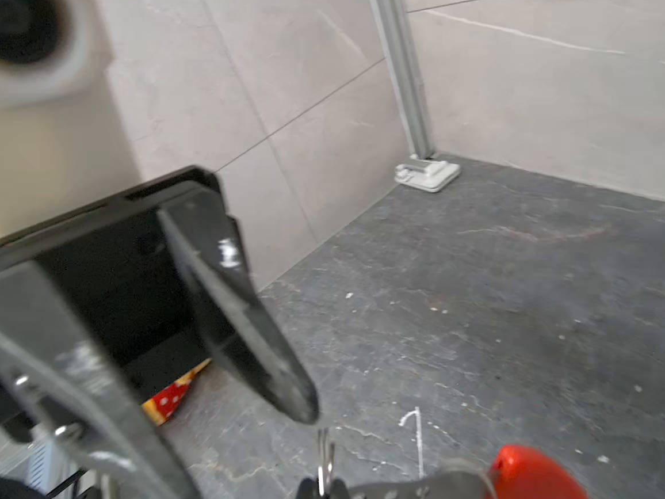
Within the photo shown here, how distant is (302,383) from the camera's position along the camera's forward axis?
107mm

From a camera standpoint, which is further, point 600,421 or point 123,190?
point 600,421

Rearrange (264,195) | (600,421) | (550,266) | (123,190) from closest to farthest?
(123,190)
(600,421)
(550,266)
(264,195)

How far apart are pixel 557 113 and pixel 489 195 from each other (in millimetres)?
130

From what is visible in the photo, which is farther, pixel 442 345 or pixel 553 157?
pixel 553 157

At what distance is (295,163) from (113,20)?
320 mm

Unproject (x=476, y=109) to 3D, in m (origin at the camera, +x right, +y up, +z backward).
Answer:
(0.239, 0.218, -0.670)

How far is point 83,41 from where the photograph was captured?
101 millimetres

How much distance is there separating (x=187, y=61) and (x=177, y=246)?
0.54 meters

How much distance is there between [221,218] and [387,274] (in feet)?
1.42

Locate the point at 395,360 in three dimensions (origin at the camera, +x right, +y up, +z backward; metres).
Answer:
(0.071, -0.122, -0.442)

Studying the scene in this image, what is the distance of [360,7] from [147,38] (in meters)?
0.35

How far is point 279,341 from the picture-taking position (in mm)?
114

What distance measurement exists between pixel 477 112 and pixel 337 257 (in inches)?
12.91

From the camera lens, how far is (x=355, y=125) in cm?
74.8

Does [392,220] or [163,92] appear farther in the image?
[392,220]

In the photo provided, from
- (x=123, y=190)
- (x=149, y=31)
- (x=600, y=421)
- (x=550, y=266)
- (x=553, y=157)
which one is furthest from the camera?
(x=553, y=157)

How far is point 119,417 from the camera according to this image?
0.09 meters

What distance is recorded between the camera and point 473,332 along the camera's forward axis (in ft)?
1.41

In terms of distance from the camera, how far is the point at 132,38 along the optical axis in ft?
1.78

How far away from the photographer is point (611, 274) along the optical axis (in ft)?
1.37

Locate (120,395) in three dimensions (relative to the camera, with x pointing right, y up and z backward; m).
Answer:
(-0.053, -0.035, -0.094)

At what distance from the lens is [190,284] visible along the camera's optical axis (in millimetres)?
147
